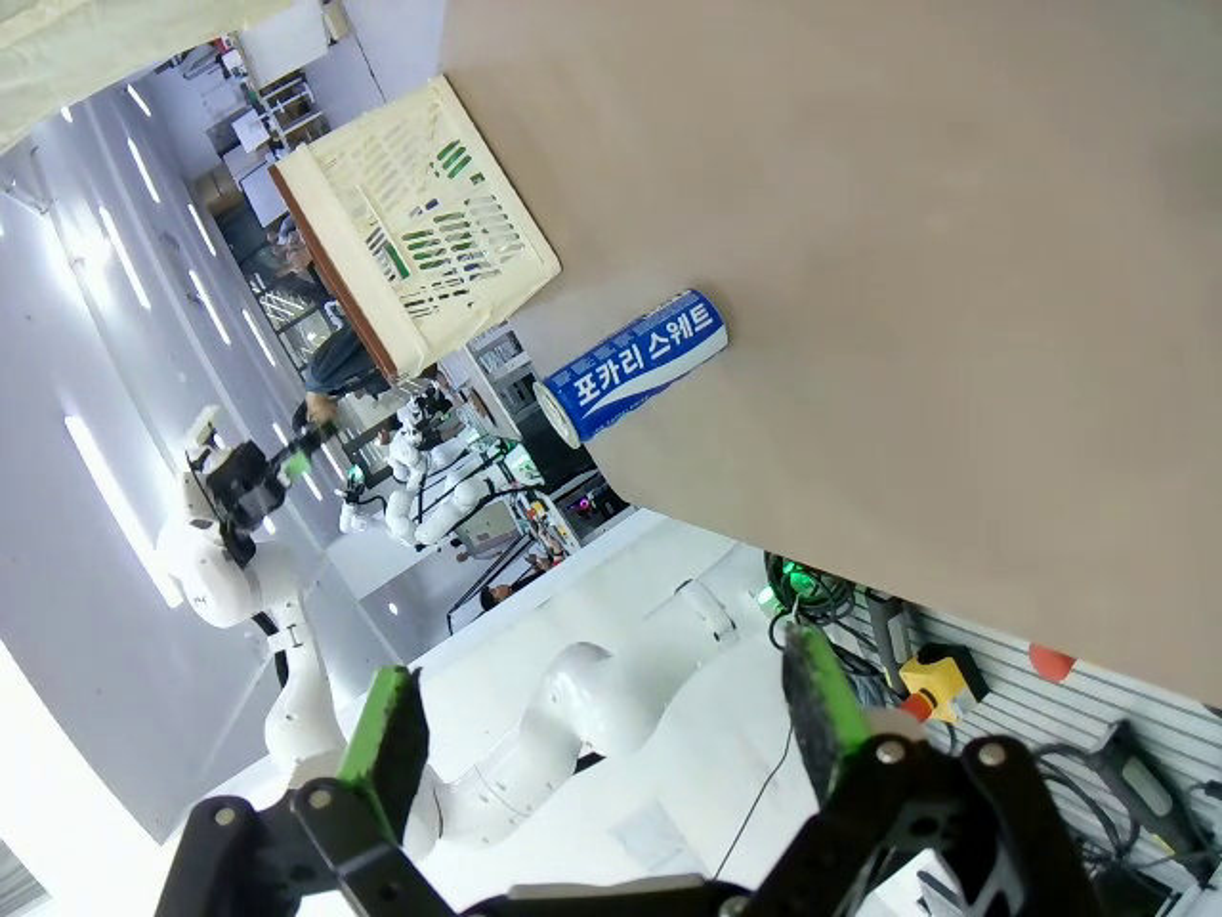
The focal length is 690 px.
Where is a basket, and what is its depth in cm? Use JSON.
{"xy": [426, 243], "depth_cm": 63.5}
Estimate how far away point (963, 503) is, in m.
0.348
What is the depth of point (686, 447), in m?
0.695
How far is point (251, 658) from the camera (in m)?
3.660
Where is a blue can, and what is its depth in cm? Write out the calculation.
Position in the image: (669, 342)
Edge pixels: (614, 335), (652, 394)
Size in pixels = √((652 − 614)² + (394 − 335)²) = 70 px
Actual size ≈ 4.8 cm
Distance from the camera = focal length × actual size / size in pixels = 690 × 4.8 / 70 = 47.3 cm
